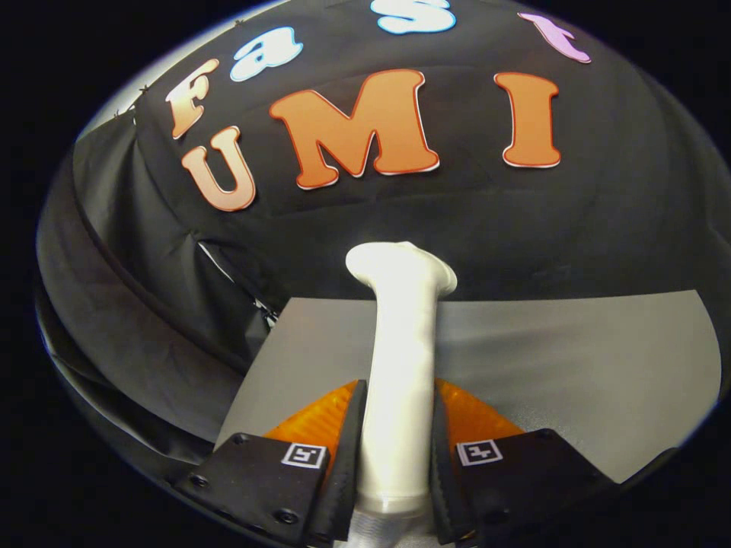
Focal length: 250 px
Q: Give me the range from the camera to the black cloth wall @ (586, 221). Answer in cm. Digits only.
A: 51
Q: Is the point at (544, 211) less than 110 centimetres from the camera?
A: Yes.
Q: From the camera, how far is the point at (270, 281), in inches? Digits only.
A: 44
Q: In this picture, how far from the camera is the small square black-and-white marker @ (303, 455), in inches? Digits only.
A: 2
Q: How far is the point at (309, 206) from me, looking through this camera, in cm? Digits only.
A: 71
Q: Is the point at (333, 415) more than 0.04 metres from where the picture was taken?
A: Yes.
